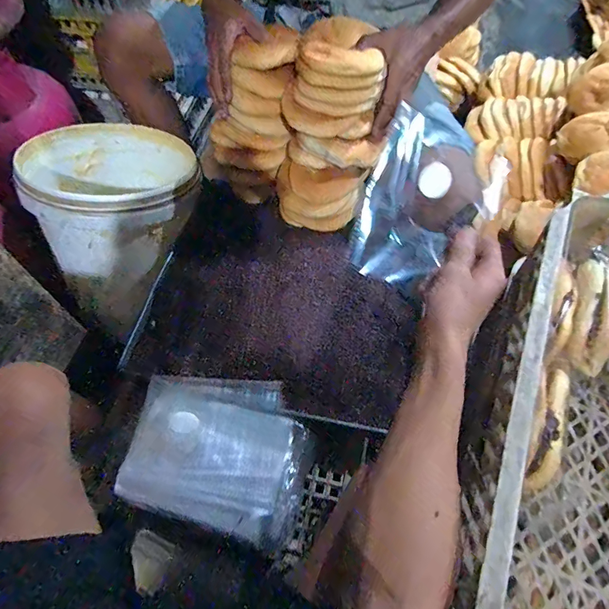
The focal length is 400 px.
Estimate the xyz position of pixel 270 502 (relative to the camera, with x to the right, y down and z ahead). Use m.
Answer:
(-0.045, 0.259, 0.525)

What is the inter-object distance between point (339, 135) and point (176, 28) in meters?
0.445

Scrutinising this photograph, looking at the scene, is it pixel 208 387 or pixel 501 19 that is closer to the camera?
pixel 208 387

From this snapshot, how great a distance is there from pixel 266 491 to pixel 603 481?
1.280 feet

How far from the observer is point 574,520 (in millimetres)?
410

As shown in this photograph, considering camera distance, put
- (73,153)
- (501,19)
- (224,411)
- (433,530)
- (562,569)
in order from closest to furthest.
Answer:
(433,530), (562,569), (224,411), (73,153), (501,19)

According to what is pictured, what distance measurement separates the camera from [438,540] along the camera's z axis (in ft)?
1.003

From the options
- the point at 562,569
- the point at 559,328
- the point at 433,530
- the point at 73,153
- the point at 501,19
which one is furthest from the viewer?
the point at 501,19

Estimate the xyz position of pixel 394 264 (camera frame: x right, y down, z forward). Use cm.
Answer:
(15.2, -6.7, 67.2)

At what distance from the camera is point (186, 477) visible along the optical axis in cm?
54.7

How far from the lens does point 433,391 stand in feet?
1.165

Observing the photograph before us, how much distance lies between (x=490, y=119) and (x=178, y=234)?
85.0cm

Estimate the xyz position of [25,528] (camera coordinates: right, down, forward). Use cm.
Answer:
(-32.3, 25.9, 46.5)

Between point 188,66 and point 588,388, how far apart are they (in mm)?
916

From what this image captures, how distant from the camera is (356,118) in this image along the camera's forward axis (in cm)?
62.7

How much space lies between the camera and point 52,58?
899 mm

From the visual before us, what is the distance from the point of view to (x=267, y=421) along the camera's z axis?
0.594m

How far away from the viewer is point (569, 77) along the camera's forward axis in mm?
1061

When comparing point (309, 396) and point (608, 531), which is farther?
point (309, 396)

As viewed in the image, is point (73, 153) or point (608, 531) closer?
point (608, 531)

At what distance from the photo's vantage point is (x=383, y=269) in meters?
0.676

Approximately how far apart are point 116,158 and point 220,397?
1.998ft

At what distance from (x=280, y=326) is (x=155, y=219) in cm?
29.4
